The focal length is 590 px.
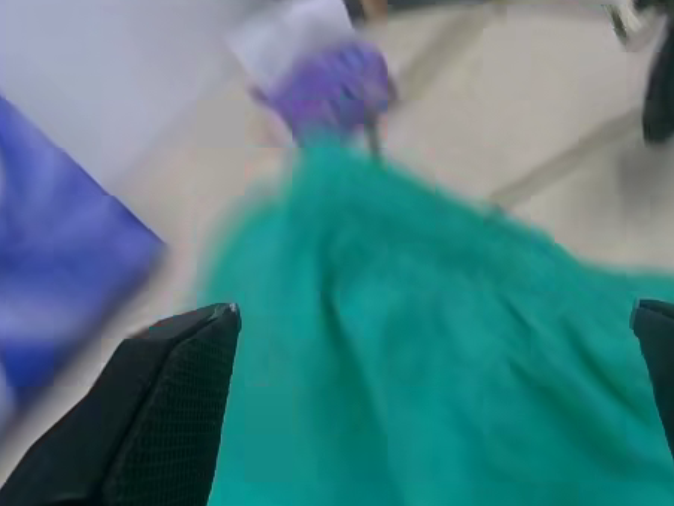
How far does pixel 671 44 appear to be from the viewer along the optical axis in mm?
288

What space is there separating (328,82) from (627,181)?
28.2 centimetres

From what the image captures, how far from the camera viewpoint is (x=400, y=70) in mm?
629

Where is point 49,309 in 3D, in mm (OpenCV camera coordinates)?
(-207, 41, 441)

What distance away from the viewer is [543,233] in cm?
36.3

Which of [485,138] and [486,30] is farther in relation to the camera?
[486,30]

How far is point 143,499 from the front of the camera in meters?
0.067

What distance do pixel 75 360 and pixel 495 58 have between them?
0.458 m

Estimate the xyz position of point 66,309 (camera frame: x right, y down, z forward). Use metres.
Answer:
(-0.198, 0.042, 0.447)

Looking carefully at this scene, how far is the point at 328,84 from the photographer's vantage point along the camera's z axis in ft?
1.774

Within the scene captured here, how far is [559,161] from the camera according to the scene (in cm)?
41.0

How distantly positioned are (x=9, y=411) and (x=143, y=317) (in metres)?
0.111

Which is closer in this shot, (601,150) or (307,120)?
(601,150)

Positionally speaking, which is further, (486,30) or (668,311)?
(486,30)

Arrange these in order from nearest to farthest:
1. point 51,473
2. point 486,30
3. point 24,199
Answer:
point 51,473
point 24,199
point 486,30

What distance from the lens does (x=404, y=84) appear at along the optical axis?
601mm

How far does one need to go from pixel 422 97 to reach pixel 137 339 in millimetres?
521

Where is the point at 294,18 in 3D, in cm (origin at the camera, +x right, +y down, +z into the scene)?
(-3.8, -21.2, 54.2)

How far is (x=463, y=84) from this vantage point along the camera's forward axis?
553mm

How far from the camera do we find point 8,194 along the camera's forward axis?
44.6 centimetres

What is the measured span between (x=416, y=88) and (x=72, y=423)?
0.557 meters

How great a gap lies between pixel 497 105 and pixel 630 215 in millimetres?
192

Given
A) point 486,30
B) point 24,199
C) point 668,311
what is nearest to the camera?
point 668,311
